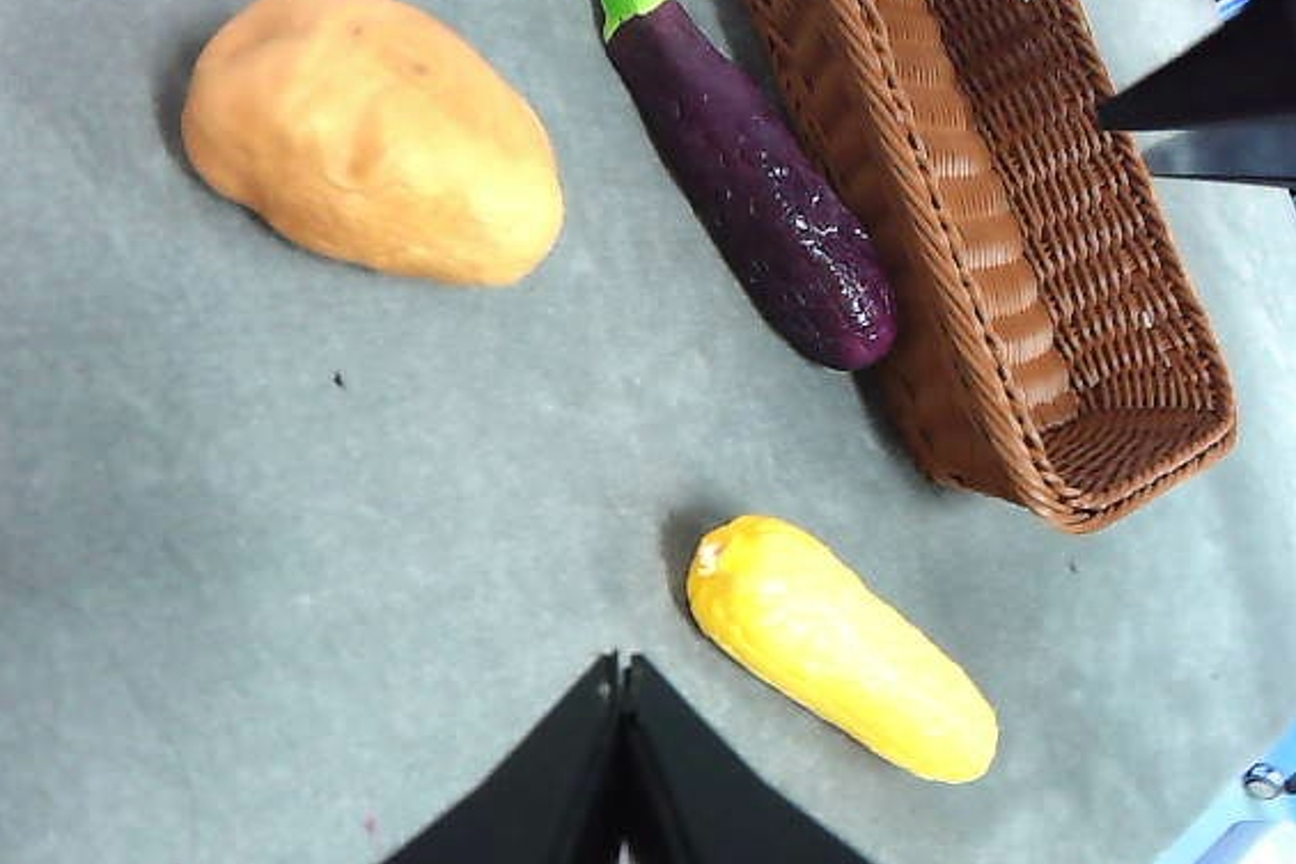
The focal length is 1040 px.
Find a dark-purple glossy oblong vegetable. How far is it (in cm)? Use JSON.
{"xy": [799, 250], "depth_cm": 35.0}
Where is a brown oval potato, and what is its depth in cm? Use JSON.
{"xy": [345, 118], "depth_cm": 23.1}
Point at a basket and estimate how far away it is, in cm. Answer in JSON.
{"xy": [1054, 376], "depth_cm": 47.8}
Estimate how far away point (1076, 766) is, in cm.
43.0
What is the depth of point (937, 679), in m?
0.33
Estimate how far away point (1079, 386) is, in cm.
47.8
